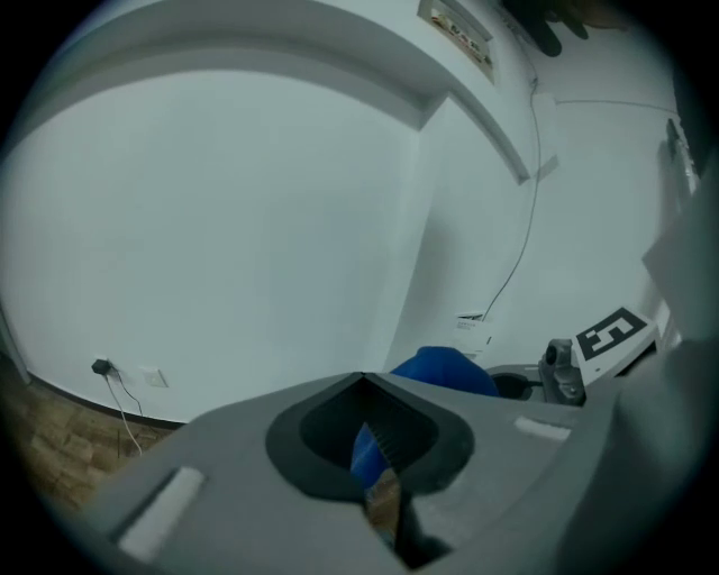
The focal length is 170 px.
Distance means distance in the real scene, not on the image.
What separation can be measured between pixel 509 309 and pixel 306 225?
3.325ft

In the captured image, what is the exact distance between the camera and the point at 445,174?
45.6 centimetres

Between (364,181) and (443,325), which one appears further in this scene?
(443,325)

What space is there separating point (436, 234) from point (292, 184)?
0.463 m

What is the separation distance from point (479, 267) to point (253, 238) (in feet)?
2.698

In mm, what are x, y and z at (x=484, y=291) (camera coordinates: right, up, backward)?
(572, -18, -683)

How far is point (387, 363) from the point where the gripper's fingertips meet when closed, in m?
0.619

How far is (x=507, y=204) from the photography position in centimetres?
58.3

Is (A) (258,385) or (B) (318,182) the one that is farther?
(A) (258,385)

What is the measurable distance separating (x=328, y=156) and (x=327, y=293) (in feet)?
1.306

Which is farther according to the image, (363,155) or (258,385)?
(258,385)

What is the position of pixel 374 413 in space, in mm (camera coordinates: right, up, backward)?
(9, -81, -94)

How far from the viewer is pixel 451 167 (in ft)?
1.476

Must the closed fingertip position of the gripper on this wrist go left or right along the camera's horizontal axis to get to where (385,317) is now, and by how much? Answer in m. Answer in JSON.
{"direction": "right", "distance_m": 0.082}

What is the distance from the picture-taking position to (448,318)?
2.264ft

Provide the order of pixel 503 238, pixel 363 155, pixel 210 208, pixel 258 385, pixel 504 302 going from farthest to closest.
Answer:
pixel 504 302
pixel 503 238
pixel 258 385
pixel 363 155
pixel 210 208

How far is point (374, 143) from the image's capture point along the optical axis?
412 millimetres

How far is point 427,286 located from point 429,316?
0.134m

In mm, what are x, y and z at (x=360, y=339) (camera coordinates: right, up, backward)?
(-3, -206, -650)

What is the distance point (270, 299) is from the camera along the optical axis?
0.457 metres

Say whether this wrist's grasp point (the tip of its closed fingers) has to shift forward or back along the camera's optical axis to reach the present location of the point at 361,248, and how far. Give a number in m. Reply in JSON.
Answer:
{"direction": "forward", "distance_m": 0.413}

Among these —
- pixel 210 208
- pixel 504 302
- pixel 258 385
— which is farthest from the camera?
pixel 504 302

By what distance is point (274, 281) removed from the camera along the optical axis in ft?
1.464

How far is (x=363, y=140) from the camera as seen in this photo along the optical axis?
1.307 ft

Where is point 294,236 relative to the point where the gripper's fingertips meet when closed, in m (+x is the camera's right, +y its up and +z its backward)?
(-0.185, 0.191, -0.318)

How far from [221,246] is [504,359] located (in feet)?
4.650

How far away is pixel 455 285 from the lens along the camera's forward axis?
64.1 cm
